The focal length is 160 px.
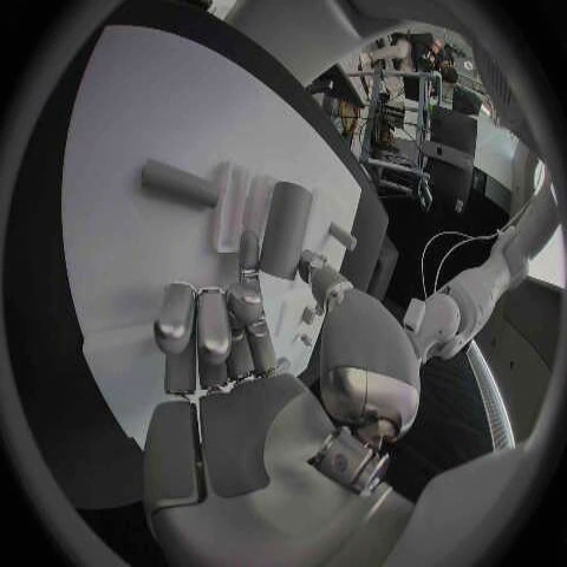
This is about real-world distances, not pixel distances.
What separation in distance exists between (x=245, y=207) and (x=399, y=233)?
9.594 feet

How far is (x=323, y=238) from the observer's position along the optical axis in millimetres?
215

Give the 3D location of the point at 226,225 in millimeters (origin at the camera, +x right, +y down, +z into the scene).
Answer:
(-41, -35, 114)

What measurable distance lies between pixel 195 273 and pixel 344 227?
9.40 inches

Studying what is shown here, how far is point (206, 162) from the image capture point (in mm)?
92

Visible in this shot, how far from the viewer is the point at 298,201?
113 mm

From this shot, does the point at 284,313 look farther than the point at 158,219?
Yes

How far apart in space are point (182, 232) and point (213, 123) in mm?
66

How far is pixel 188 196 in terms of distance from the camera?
8.4 cm

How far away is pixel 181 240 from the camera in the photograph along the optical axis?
0.101m

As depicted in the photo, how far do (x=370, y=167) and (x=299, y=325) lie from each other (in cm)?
123.3

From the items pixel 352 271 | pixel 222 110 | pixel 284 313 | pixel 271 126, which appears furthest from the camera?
pixel 352 271

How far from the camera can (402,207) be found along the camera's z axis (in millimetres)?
2017

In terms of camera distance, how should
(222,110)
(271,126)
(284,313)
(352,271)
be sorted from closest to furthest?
(222,110), (271,126), (284,313), (352,271)

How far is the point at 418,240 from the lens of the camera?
6.283ft

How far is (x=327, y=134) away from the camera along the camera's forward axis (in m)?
0.159

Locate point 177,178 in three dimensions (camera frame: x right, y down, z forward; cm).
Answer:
(-6.1, -5.0, 7.6)

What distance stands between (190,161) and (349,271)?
352mm

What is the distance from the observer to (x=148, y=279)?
92mm

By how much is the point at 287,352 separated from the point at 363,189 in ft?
0.969

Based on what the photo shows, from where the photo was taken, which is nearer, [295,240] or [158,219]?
[158,219]

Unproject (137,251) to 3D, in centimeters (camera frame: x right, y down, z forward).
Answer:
(-9.6, -1.7, 8.1)

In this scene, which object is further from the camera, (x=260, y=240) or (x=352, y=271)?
(x=352, y=271)
